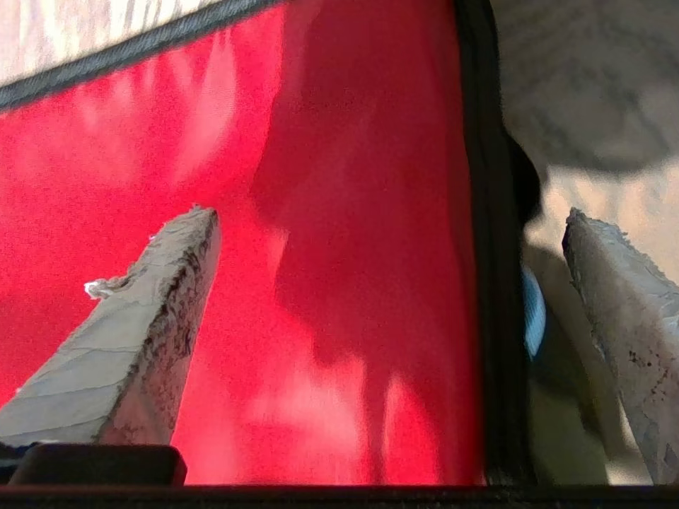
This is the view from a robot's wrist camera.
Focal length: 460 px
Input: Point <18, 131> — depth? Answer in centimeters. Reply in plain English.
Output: Measured from the camera, point <18, 131> is 24.3 cm away.
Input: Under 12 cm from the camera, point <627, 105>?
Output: No.
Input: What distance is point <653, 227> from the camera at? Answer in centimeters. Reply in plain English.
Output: The depth of point <653, 227> is 20.0 cm.
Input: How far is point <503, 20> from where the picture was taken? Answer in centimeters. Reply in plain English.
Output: The camera sees point <503, 20> at a depth of 16.7 cm.
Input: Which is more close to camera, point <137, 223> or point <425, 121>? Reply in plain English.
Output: In the depth comparison of point <137, 223> and point <425, 121>, the closer one is point <425, 121>.
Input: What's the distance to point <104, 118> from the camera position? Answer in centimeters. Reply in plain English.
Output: The distance between the lens and point <104, 118> is 23.2 cm.
